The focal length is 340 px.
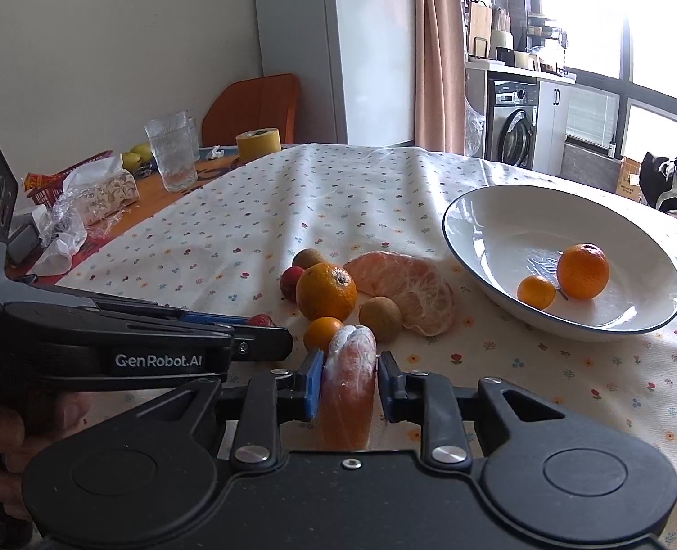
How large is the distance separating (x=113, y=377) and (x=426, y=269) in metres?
0.193

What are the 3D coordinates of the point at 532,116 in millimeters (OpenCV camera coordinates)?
(1172, -970, 1629)

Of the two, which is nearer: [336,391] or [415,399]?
[415,399]

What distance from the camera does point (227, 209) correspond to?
38.9cm

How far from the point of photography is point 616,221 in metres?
0.236

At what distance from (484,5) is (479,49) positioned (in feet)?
0.887

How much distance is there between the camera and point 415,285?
0.219m

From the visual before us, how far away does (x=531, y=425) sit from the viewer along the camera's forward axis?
0.194 feet

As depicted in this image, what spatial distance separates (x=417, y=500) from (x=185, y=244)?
33.5cm

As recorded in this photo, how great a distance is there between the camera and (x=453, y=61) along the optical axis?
1.043 m

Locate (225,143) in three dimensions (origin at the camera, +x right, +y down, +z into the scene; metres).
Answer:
(-0.442, -0.510, 1.189)

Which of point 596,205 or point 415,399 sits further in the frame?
point 596,205

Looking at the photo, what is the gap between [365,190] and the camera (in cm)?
40.1

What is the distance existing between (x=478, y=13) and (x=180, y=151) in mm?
1599

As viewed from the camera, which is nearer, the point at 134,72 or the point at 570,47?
the point at 134,72

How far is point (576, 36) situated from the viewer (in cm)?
161.3

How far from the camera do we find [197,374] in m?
0.110

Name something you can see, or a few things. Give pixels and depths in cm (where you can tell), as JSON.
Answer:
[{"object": "textured glass", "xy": [170, 155]}, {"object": "white bowl", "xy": [499, 218], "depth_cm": 28.2}, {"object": "small kumquat", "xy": [536, 291], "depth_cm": 19.2}, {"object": "yellow tape roll", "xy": [258, 143], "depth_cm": 55.0}, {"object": "tissue pack", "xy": [103, 191], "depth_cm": 43.7}, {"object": "orange chair", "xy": [251, 108], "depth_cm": 113.1}]
